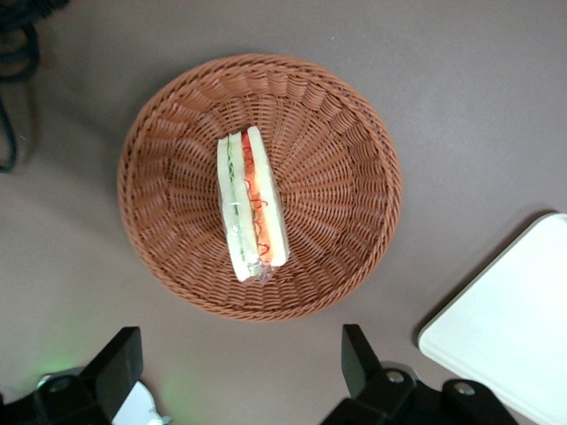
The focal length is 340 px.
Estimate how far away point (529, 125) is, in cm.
39.0
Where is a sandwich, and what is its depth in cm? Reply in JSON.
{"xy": [250, 206], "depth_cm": 32.2}
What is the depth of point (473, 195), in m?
0.42
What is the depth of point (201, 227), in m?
0.41
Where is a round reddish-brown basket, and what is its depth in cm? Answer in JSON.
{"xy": [346, 177], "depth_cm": 39.2}
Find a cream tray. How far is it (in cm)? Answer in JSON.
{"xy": [505, 328], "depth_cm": 49.7}
